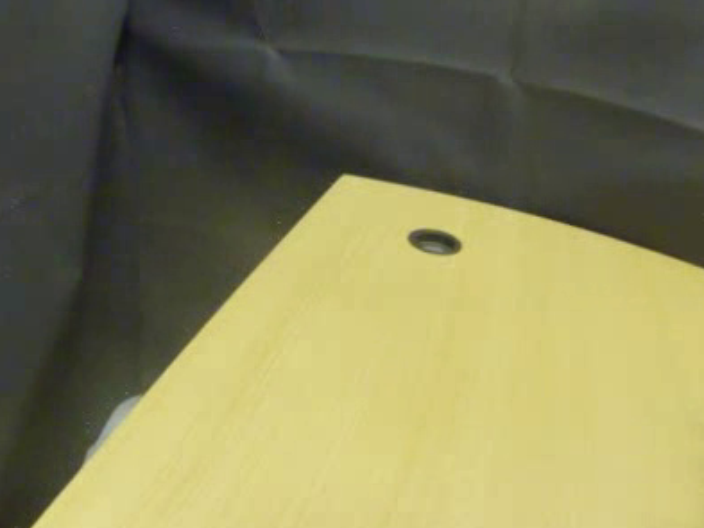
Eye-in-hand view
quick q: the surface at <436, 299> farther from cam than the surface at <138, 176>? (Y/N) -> N.
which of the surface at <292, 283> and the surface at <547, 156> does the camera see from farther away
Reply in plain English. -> Looks like the surface at <547, 156>.
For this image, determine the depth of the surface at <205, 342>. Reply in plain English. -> 17.2 inches, roughly.
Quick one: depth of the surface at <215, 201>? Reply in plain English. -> It's 40.8 inches away.
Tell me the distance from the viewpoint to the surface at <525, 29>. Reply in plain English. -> 27.7 inches or so.
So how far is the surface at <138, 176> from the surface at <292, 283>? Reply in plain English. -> Roughly 24.5 inches in a straight line.
